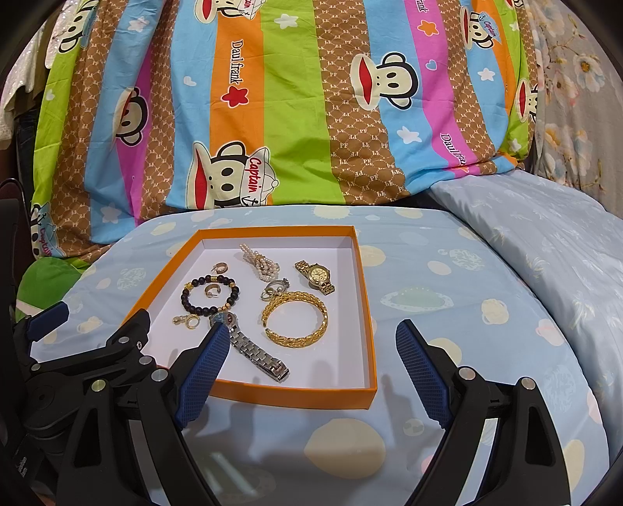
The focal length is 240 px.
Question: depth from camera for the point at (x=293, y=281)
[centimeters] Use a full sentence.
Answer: The camera sees the point at (x=293, y=281) at a depth of 25.2 cm.

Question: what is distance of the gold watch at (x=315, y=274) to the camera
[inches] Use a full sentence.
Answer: The range from the camera to the gold watch at (x=315, y=274) is 9.5 in.

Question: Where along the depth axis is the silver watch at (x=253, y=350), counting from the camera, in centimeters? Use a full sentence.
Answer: Looking through the camera, the silver watch at (x=253, y=350) is about 17.0 cm away.

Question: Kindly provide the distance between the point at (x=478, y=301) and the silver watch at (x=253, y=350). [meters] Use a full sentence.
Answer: The point at (x=478, y=301) and the silver watch at (x=253, y=350) sit about 0.222 m from each other.

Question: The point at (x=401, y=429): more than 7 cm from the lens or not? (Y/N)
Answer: Y.

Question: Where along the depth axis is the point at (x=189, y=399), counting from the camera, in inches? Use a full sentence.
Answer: Along the camera's viewing axis, the point at (x=189, y=399) is 2.5 in out.

